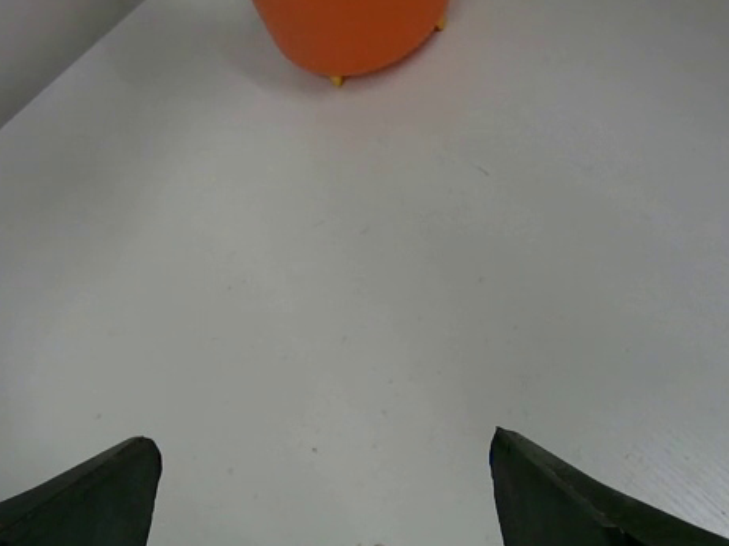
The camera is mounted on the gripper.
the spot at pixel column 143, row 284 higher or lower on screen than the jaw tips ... higher
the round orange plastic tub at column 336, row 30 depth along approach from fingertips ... 36cm
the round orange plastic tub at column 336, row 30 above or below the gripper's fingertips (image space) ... above
